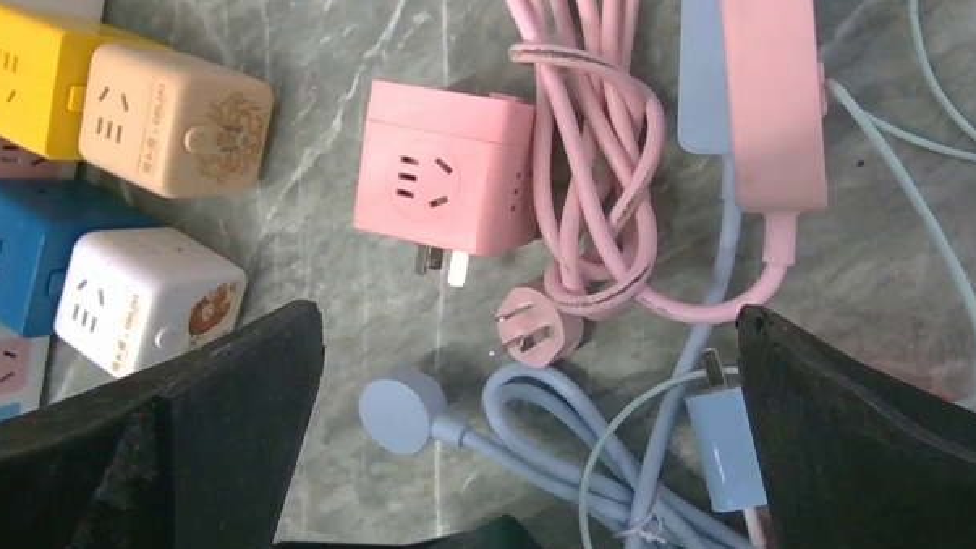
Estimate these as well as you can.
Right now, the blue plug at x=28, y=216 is 29 centimetres from the gripper tips.
